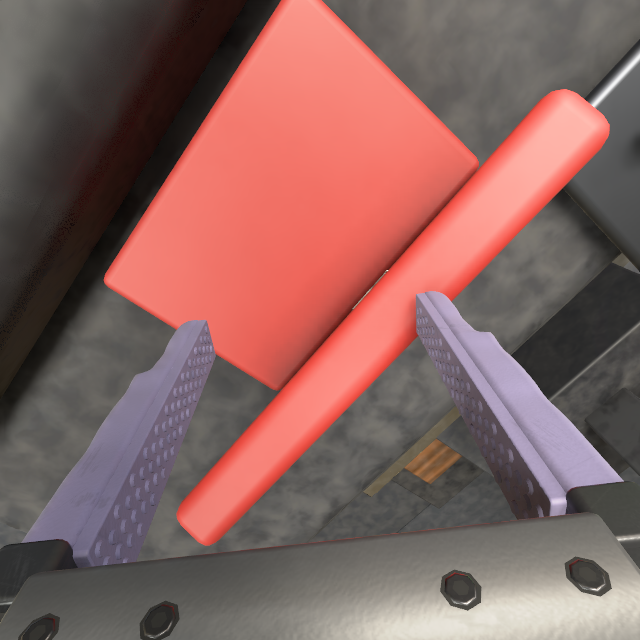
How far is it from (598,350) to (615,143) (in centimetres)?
72.3

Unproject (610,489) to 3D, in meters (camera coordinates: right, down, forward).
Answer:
(0.049, 0.029, 0.072)

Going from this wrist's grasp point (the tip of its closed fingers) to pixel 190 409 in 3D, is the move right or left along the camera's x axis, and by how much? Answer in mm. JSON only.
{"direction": "left", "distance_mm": 38}

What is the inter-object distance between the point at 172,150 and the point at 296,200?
0.154 meters

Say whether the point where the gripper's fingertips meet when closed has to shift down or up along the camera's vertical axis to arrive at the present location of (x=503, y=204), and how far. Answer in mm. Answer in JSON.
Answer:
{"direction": "up", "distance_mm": 45}

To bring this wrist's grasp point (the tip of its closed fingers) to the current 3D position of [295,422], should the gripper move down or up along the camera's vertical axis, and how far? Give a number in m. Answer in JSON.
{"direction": "down", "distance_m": 0.044}

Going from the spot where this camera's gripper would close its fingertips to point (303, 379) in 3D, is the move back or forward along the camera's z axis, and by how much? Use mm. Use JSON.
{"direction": "forward", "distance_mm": 20}

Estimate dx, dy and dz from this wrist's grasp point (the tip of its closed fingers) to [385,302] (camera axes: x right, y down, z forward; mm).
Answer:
(29, -9, 5)

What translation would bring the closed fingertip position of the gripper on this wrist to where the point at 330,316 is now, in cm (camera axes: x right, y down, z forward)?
(1.2, -0.5, 19.4)

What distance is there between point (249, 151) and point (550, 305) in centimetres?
38.2

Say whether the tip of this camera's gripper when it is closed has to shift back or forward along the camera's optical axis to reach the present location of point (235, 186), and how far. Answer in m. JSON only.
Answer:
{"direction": "forward", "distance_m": 0.146}

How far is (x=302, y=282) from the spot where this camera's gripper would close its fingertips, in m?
0.183

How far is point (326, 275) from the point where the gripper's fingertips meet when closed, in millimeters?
183

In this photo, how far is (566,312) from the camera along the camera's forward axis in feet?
3.627

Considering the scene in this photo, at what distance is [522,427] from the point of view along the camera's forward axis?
3.51 inches

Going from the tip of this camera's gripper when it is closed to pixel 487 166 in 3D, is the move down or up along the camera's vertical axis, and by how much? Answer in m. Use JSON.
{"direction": "up", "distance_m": 0.059}

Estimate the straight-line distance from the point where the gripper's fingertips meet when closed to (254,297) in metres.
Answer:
0.191

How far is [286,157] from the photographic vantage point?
30.8 cm

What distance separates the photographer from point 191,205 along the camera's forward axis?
1.041 feet

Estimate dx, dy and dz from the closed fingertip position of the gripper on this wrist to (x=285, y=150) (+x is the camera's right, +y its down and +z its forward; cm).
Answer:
(-2.2, -12.4, 13.8)
